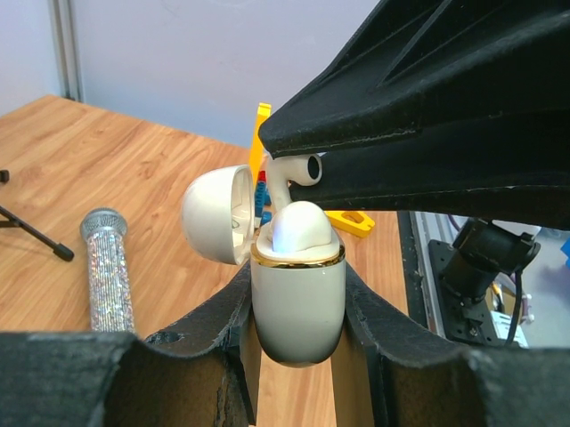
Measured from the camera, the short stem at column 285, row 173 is 11 centimetres away.
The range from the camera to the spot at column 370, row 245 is 60 centimetres.
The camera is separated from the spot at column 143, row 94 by 81 centimetres.
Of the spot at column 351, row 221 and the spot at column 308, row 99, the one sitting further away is the spot at column 351, row 221.
